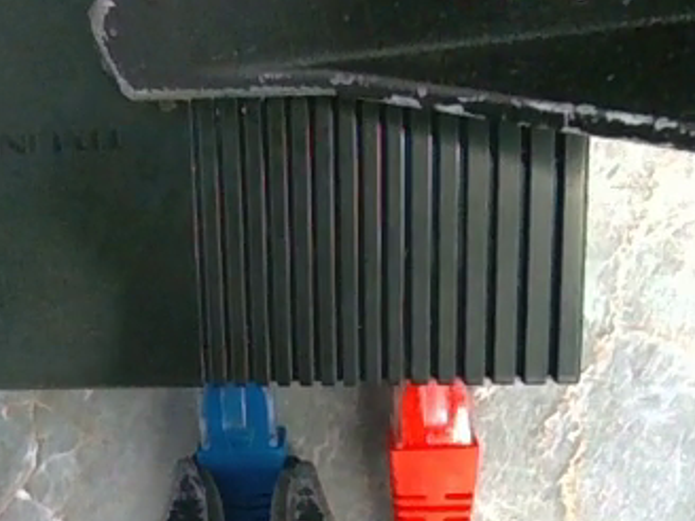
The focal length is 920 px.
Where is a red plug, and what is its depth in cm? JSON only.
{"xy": [431, 437], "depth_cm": 14.2}
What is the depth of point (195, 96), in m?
0.114
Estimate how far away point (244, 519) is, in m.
0.114
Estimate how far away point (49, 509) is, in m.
0.160
